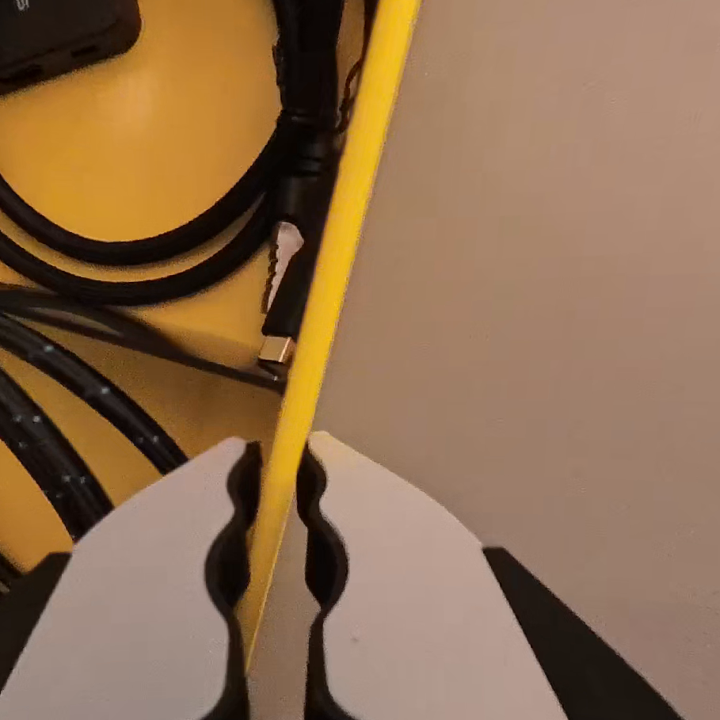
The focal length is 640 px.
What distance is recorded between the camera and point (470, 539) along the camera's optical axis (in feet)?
0.32

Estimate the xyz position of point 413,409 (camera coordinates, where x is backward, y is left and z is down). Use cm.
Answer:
(-20.6, -1.5, 1.9)

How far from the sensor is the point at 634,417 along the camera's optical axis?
0.20m

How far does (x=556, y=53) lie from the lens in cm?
20.1

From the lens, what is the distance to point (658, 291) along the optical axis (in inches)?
7.85

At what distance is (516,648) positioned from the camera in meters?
0.08

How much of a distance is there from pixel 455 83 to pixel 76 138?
117 mm

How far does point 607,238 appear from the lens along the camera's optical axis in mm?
200

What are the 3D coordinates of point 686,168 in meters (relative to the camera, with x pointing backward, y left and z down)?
(-0.198, -0.085, -0.047)

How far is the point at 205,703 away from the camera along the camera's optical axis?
64 mm

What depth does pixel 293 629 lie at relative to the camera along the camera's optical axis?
0.21 m

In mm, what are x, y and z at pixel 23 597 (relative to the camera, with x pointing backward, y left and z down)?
(-77, 46, 33)

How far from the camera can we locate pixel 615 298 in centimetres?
20.0
